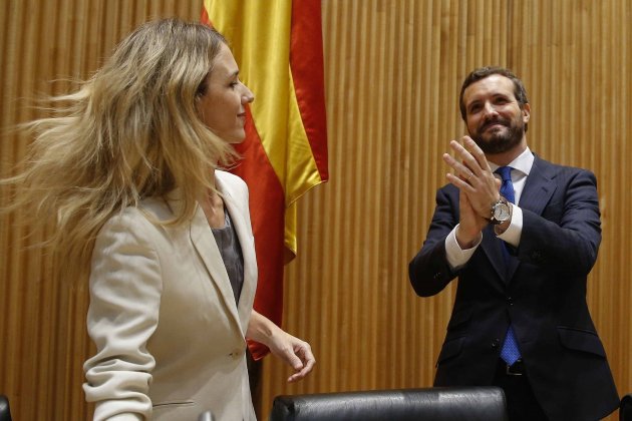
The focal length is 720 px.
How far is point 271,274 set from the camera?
248cm

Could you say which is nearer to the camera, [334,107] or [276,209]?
[276,209]

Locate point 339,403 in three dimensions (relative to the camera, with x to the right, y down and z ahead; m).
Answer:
(0.04, 0.36, 1.34)

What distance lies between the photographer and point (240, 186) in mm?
1650

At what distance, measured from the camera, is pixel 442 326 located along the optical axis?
3047 millimetres

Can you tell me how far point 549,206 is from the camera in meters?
2.05

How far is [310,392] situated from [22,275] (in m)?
1.20

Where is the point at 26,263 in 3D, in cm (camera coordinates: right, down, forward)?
(-104, 19, 258)

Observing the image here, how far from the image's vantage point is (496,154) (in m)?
2.15

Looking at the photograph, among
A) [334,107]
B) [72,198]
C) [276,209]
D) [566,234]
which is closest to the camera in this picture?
[72,198]

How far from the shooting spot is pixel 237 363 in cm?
139

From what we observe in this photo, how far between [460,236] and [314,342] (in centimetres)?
117

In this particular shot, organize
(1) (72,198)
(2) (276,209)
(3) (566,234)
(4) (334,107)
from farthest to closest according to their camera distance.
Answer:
(4) (334,107) > (2) (276,209) > (3) (566,234) > (1) (72,198)

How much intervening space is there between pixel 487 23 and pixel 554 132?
57 centimetres

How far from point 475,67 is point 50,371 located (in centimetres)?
211

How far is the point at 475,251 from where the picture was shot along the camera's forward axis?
2.02m

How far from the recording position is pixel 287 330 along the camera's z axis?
9.46 ft

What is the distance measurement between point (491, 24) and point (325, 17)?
2.48 feet

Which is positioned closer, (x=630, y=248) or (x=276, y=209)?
(x=276, y=209)

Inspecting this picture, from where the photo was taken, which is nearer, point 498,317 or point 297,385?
point 498,317

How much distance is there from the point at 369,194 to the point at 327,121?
349mm

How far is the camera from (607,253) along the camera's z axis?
318cm

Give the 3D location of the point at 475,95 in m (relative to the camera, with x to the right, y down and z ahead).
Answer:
(0.49, -0.35, 2.21)
